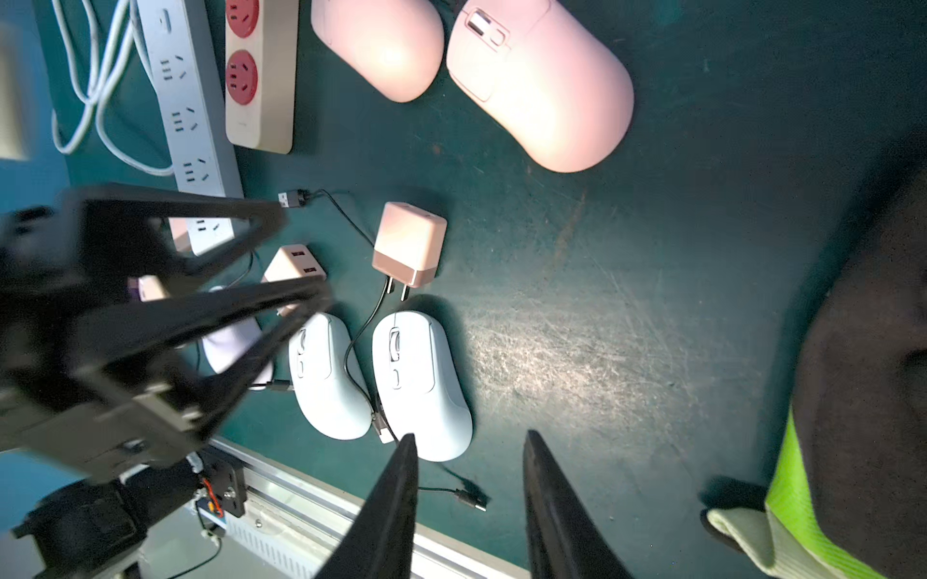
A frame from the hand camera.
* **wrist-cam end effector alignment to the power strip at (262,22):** Left by 15.6 centimeters, up by 13.6 centimeters.
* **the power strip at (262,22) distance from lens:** 24.0 centimeters.
